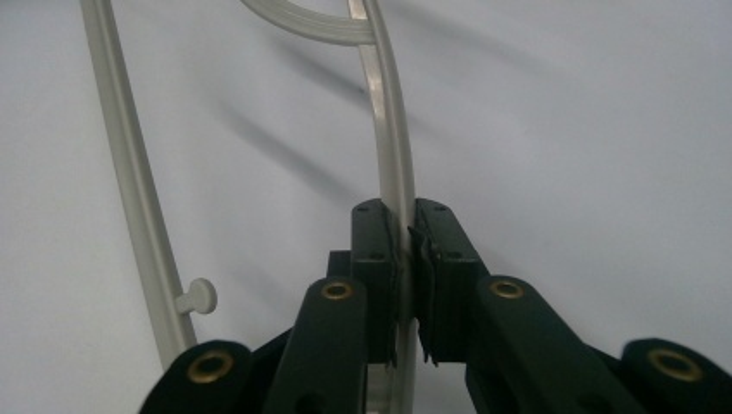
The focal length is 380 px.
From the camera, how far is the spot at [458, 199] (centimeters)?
15cm
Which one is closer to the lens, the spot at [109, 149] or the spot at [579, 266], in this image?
the spot at [579, 266]
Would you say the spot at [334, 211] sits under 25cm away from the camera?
yes
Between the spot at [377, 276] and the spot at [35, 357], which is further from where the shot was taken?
the spot at [35, 357]
